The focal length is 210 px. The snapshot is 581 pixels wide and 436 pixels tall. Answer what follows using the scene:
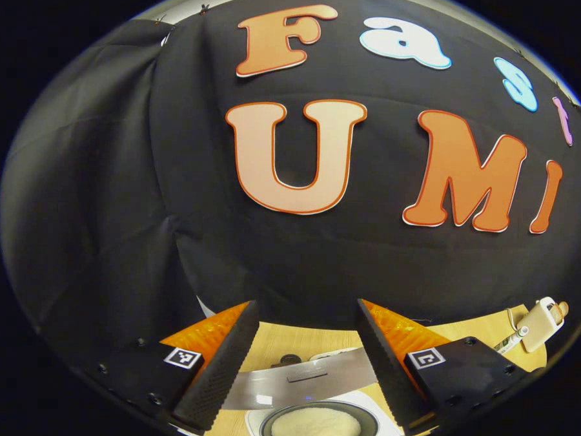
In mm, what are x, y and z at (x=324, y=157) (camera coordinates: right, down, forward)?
(66, -136, 391)

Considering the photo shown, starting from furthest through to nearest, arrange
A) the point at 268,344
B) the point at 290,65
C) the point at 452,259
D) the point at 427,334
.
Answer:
the point at 268,344 > the point at 452,259 > the point at 290,65 > the point at 427,334

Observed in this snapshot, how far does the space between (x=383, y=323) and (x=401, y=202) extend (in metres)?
0.351

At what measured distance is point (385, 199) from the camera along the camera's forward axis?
39.2 centimetres

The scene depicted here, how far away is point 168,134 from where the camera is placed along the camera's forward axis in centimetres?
46.2

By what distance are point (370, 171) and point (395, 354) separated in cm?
37.5

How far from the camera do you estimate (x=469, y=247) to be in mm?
367

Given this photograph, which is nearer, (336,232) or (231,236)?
(336,232)

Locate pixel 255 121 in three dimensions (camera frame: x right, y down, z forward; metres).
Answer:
(-0.080, -0.237, 0.398)

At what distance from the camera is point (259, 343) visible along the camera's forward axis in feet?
1.541

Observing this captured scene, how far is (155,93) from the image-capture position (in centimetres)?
40.6

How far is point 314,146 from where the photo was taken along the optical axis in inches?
15.38

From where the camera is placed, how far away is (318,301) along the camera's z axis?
0.574 metres

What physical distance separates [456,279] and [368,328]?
0.522 m

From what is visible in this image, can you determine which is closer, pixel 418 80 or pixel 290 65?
pixel 418 80

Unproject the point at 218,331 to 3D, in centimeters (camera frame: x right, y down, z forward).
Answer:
(-4.4, 7.6, 10.1)

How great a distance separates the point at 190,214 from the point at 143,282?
0.949 feet

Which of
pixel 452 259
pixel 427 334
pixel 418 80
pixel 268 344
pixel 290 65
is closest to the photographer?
pixel 427 334

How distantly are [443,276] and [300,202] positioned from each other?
0.444 m

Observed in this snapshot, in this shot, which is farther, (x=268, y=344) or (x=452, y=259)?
(x=268, y=344)

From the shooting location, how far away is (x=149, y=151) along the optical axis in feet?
1.570

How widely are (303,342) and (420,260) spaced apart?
15.68 inches

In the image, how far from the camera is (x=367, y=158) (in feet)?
1.213
